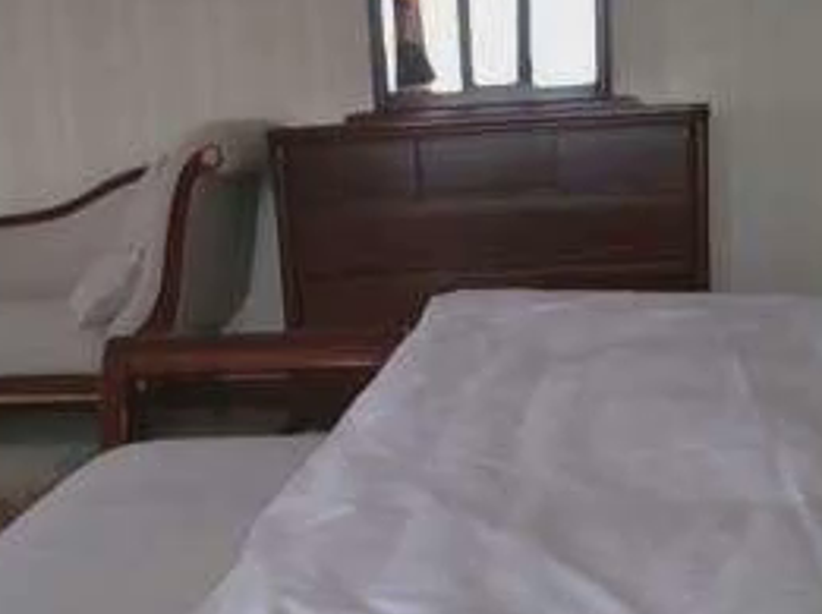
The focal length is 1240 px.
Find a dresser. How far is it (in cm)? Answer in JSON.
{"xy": [514, 196], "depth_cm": 326.8}
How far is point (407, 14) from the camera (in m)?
3.625
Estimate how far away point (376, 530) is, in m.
0.882
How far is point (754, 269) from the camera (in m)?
3.708
